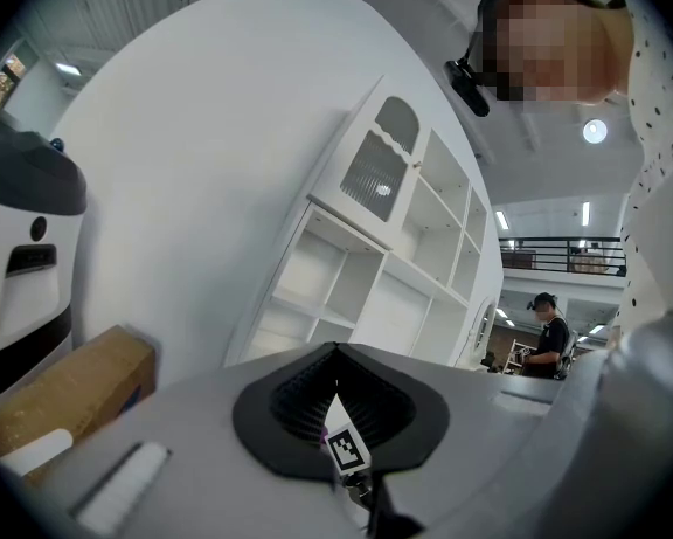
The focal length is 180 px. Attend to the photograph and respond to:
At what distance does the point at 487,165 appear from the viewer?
340.4 centimetres

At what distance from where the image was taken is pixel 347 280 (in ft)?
2.09

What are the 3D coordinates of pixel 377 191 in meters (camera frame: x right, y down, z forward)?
(0.119, -0.223, 0.466)

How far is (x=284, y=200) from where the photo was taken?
1.957ft

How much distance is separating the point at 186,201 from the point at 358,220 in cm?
56.6

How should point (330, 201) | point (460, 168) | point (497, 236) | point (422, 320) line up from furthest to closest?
1. point (497, 236)
2. point (422, 320)
3. point (460, 168)
4. point (330, 201)

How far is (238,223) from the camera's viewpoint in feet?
1.78

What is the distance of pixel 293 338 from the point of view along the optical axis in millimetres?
656

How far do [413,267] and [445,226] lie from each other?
0.40 metres

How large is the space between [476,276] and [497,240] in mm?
1434

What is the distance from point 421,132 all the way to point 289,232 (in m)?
0.64

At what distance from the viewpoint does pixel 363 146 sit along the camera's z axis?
1.419 ft

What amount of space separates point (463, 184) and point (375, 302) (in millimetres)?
798

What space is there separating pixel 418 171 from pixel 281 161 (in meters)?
0.50

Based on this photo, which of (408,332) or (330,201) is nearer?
(330,201)

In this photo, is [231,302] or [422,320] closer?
[231,302]

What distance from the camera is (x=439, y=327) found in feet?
3.00

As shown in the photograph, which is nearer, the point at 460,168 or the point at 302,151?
the point at 302,151

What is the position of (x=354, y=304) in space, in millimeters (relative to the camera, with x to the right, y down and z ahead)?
(56, 110, 545)

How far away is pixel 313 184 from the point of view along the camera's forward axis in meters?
0.39

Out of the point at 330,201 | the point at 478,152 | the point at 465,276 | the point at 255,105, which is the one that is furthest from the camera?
the point at 478,152

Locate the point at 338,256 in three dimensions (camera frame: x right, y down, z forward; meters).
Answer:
(0.007, -0.052, 0.704)

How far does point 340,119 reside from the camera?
64.4 centimetres
